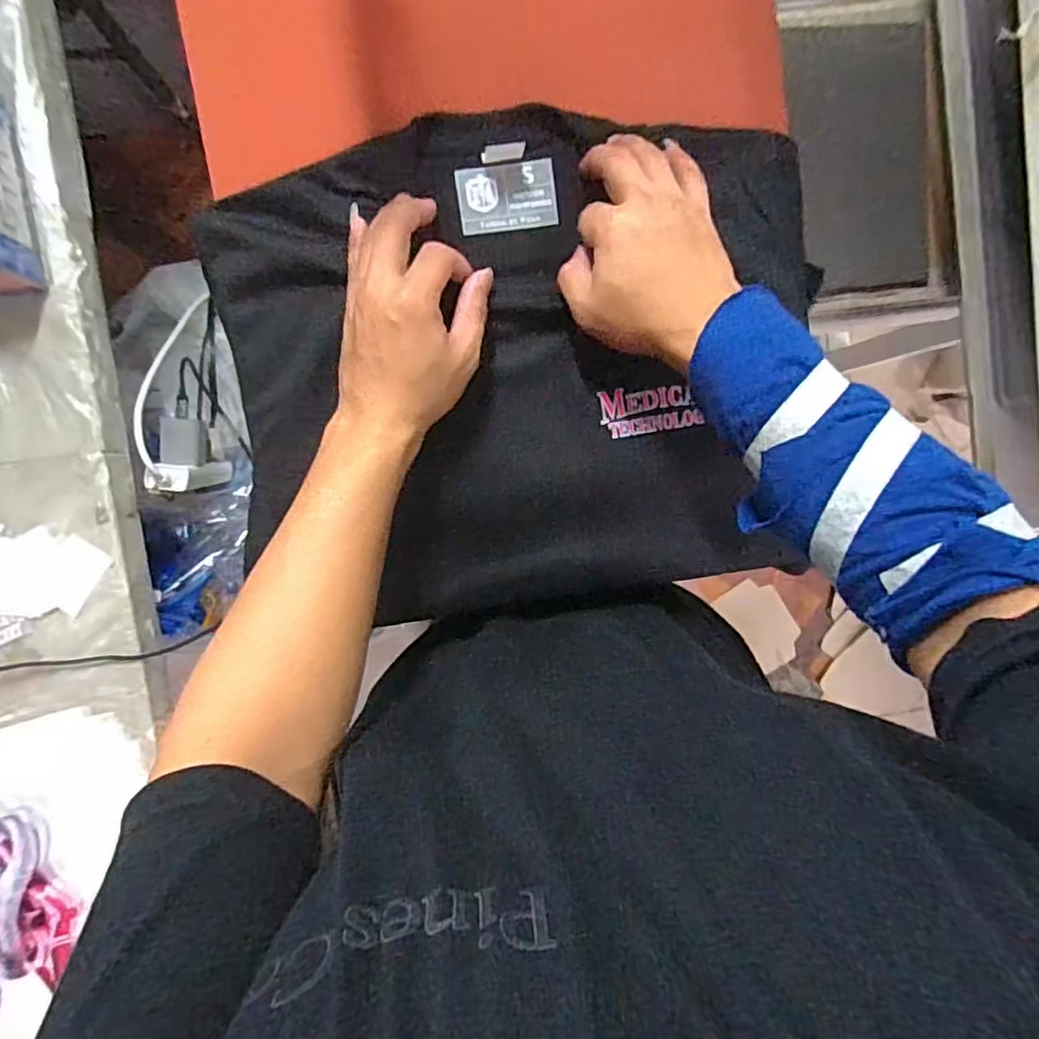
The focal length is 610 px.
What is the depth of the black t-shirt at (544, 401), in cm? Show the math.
Edges: (201, 271), (821, 271)
Actual size ≈ 43.1 cm
Size in pixels = 821 − 201 = 620 px
Depth = focal length × actual size ÷ size in pixels = 610 × 43.1 ÷ 620 = 42.4 cm
